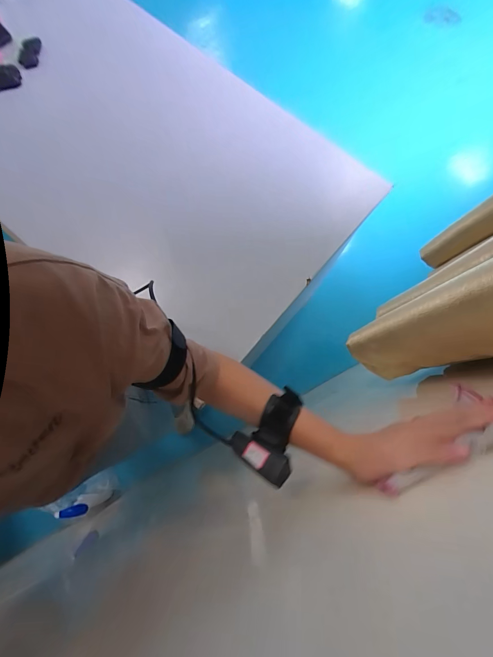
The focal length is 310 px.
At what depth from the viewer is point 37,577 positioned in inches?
36.46

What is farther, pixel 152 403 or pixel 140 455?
pixel 140 455

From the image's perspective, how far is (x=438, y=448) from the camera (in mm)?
264

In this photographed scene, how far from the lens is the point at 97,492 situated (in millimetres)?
1092

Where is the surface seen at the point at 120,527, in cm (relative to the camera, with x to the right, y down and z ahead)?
(-41.7, 65.9, 102.8)

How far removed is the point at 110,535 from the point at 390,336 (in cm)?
107.5

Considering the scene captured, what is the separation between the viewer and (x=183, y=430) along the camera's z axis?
1.182 meters

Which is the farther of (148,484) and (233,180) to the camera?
(148,484)

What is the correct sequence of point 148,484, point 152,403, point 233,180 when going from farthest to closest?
point 148,484, point 233,180, point 152,403

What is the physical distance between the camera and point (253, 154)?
2.694 ft

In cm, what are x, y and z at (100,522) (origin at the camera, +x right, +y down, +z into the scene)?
(-48.7, 64.7, 103.4)

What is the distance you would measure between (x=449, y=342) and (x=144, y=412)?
52.8 centimetres

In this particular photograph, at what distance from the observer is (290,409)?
33.8 cm

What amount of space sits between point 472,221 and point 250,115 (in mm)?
546

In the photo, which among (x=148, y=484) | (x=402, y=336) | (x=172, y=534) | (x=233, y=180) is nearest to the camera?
(x=402, y=336)

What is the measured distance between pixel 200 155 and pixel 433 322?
80.3cm

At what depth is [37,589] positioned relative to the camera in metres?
0.893

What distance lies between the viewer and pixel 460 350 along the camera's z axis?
0.369 meters

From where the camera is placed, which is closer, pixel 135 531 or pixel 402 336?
pixel 402 336

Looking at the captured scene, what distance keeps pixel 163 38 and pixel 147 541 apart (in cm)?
138.7

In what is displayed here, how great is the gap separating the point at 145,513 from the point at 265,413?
97.2cm

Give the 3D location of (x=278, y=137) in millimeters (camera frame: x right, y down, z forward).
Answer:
(76, -455, 740)

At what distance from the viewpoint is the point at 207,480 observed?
44.58 inches
